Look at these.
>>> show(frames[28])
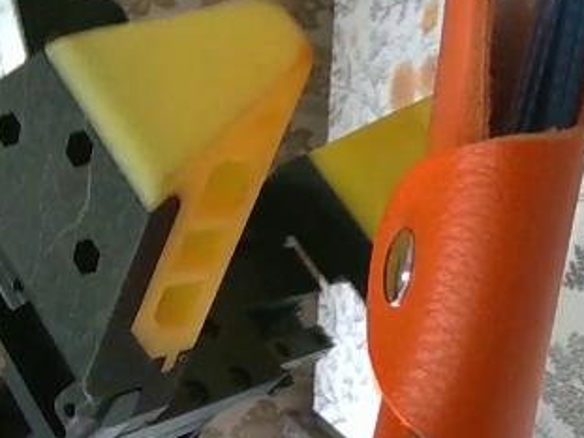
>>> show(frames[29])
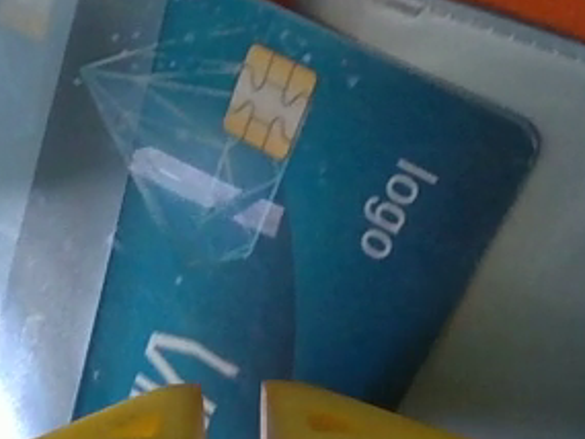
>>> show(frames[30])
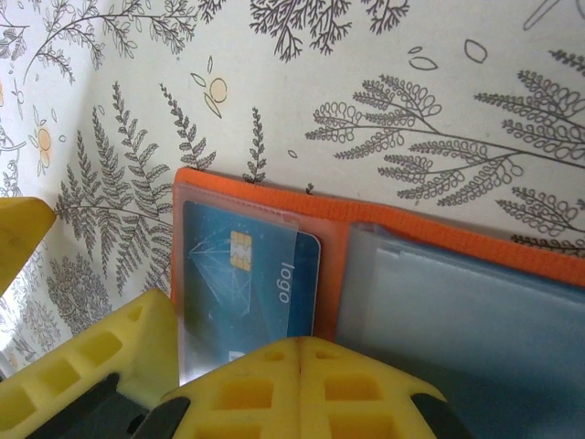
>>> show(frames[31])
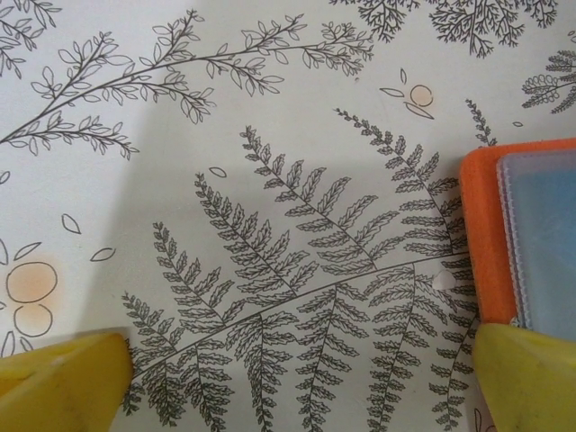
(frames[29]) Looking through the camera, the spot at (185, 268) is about 10.7 cm away.
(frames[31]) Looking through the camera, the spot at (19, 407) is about 6.1 cm away.
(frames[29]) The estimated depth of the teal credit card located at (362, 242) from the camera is 9.6 cm.
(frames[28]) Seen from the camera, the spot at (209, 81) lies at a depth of 12.3 cm.
